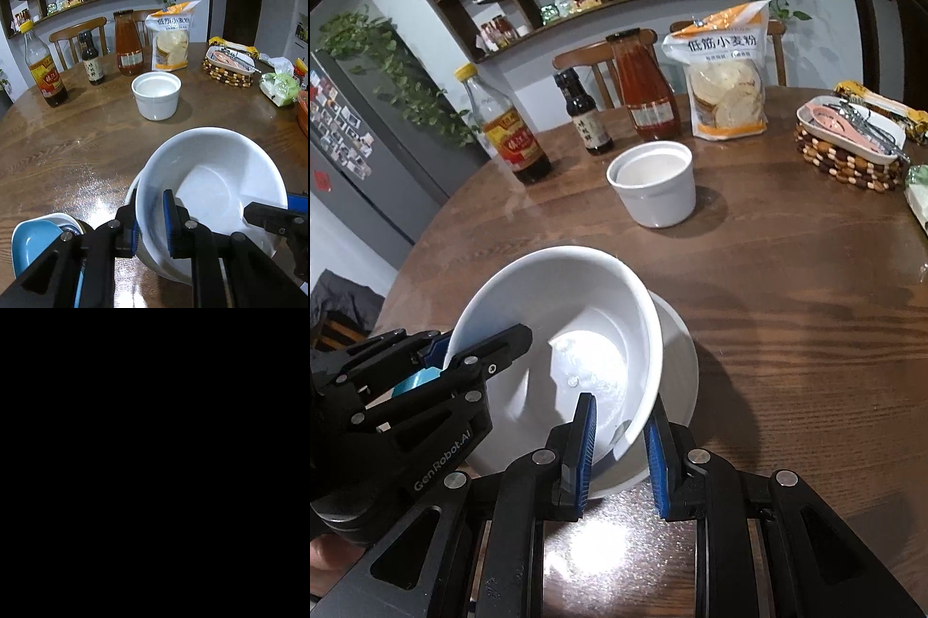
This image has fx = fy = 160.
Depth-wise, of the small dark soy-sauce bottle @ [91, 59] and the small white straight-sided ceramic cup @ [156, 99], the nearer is the small white straight-sided ceramic cup.
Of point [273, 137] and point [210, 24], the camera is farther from point [210, 24].
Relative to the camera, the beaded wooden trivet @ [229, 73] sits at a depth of 34.1 cm.
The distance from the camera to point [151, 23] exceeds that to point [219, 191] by 13.9 cm.
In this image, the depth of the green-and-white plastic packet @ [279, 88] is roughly 27.7 cm.
